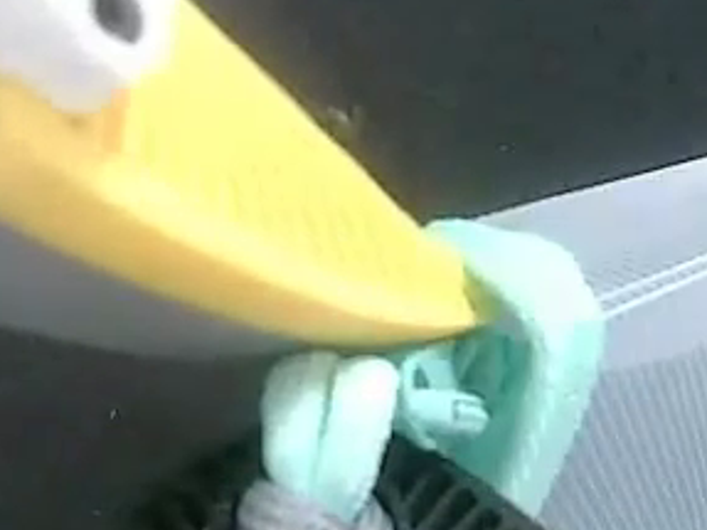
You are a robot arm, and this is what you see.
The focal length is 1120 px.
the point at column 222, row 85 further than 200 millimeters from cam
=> No.
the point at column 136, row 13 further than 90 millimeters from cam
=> No.
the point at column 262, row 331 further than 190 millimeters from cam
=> No.
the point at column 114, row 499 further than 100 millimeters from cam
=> Yes.
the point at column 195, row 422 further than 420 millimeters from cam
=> No.
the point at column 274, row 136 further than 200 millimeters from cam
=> No.
